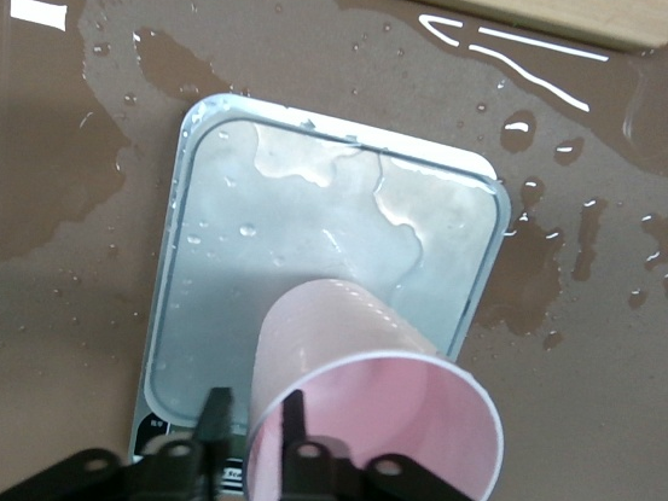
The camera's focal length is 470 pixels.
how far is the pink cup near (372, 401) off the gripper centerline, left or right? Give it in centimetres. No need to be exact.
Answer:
right by 5 cm
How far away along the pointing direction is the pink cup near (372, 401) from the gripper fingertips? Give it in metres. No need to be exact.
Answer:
0.05 m
